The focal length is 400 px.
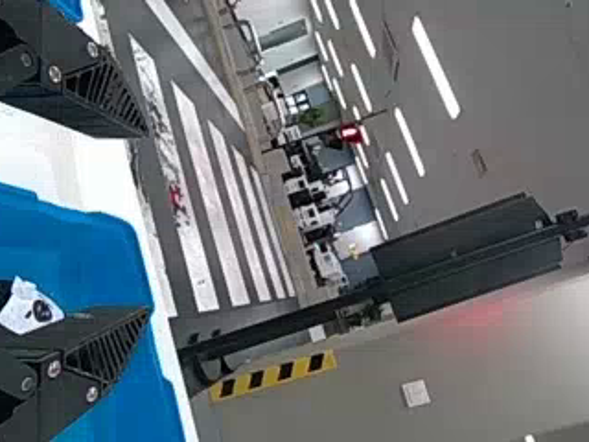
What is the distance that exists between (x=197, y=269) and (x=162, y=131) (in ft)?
3.691

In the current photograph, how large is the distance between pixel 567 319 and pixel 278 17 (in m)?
7.110

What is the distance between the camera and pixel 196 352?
68.07 inches

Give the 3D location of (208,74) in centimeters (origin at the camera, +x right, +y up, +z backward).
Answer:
(-121.7, 207.6, -561.1)

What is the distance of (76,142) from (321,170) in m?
7.953

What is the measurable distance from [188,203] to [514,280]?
7.572 feet

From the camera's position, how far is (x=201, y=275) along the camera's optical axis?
291.2cm

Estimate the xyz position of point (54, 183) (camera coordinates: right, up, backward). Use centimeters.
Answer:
(-31.1, 4.9, -50.5)

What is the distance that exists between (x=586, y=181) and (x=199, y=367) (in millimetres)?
2804

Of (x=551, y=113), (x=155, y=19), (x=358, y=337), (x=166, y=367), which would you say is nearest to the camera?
(x=166, y=367)

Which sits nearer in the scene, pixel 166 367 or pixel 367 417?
pixel 166 367

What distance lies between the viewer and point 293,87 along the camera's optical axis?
25.820ft

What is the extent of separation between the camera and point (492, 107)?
144.16 inches

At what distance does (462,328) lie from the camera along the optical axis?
225.6 cm

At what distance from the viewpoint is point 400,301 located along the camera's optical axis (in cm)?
169.1

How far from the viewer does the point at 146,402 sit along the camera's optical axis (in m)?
0.458

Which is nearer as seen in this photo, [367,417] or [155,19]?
[367,417]

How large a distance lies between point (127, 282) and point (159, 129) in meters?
2.786

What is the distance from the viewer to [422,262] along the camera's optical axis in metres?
1.682

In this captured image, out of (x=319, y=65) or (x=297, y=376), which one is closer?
(x=297, y=376)

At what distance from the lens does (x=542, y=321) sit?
7.192 feet

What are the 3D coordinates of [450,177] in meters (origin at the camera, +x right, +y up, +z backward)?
(2.079, 0.582, -5.401)

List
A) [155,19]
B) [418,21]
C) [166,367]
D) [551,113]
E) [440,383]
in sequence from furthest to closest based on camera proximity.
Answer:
[418,21], [155,19], [551,113], [440,383], [166,367]
